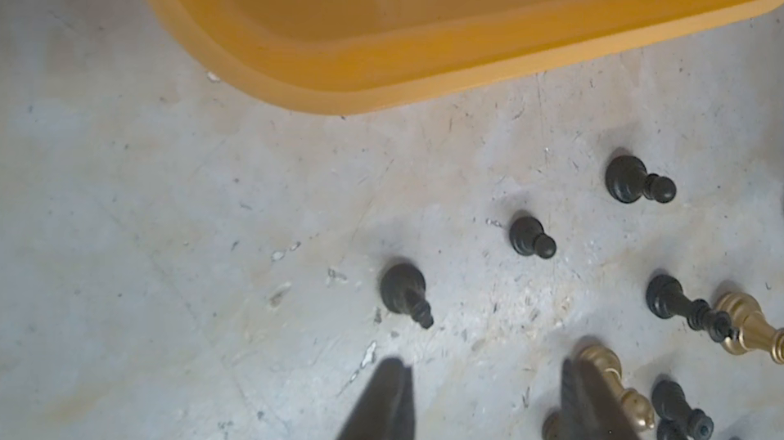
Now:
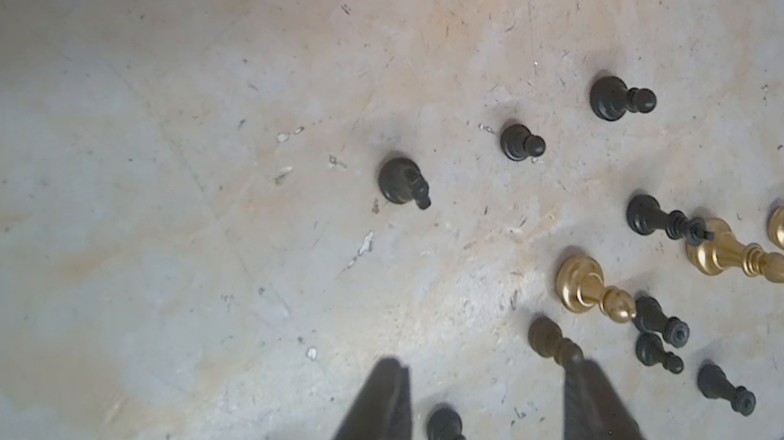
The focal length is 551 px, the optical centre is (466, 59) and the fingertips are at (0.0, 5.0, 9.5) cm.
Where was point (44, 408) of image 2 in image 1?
out of view
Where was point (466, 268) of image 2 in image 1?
[474, 370]
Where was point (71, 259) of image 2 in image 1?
[62, 402]
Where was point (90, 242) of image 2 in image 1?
[80, 383]
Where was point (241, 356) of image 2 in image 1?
out of view
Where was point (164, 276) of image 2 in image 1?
[159, 410]
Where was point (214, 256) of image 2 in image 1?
[209, 384]
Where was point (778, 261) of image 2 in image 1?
out of view
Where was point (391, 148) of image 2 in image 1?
[393, 254]
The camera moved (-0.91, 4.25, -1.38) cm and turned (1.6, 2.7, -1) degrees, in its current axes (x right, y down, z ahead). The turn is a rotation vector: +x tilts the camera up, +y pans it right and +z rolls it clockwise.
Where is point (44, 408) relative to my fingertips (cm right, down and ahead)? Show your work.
Same point in image 1: out of view, so can't triangulate
Depth by eye ≈ 17.3 cm
Right of the camera ≈ -13.4 cm
Down from the camera ≈ 10.3 cm
Offset = (right, down, depth) - fingertips = (-13.4, 10.3, 17.3) - (0.0, 5.0, 9.5) = (-13.4, 5.3, 7.8) cm
Between the fingers? no
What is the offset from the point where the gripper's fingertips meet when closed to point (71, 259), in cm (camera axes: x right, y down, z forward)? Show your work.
Same point in image 1: (62, 402)
Lens distortion: small
Corrected for the turn = (62, 402) rotated by (-1.6, -2.7, 1) degrees = (6, 429)
Disparity in y = 429 - 259 = 170 px
Pixels from centre = 429 - 59 = 370 px
Depth = (focal length * move down - pixels from centre * move ahead) / disparity = (551 * 4.25 - 370 * (-1.38)) / 170 = (2341.75 - (-510.6)) / 170 = 2852.35 / 170 = 16.8 cm
Right of the camera ≈ -12.1 cm
Down from the camera ≈ 5.7 cm
Offset = (right, down, depth) - fingertips = (-12.1, 5.7, 16.8) - (0.0, 5.0, 9.5) = (-12.1, 0.7, 7.3) cm
Between the fingers? no
